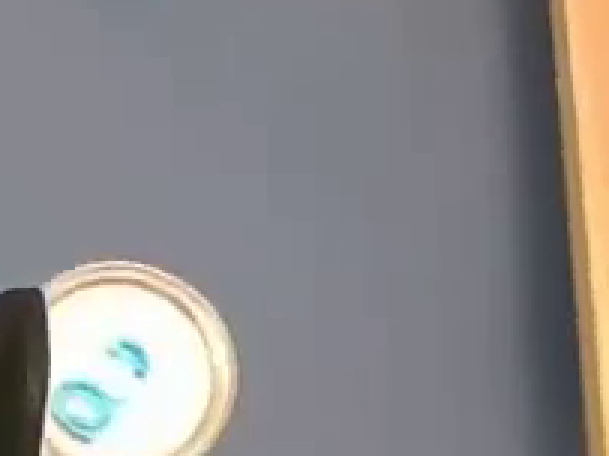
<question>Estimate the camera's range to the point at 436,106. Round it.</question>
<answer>approximately 44 centimeters</answer>
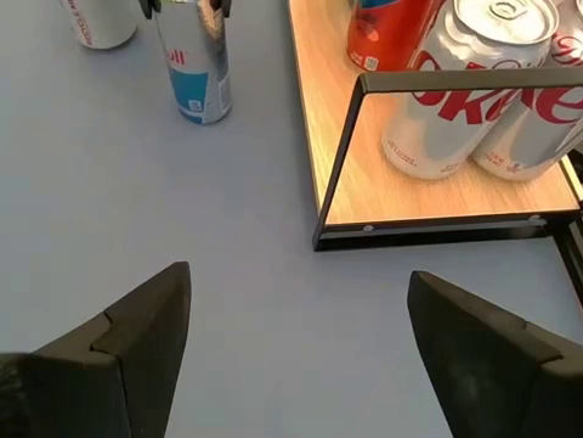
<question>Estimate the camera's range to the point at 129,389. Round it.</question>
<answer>approximately 7 centimeters</answer>
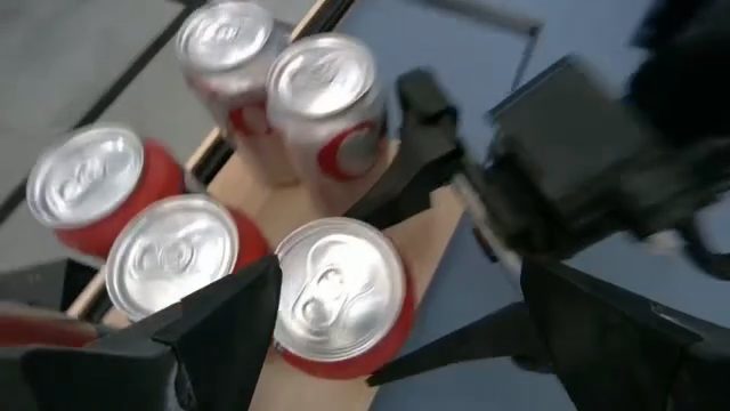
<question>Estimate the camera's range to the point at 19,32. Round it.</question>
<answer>approximately 179 centimeters</answer>
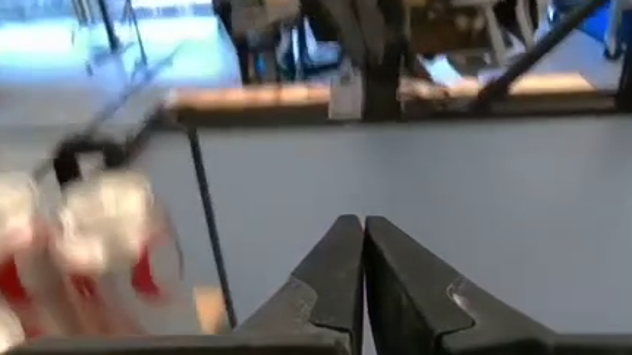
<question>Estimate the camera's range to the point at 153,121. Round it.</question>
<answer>approximately 77 centimeters</answer>
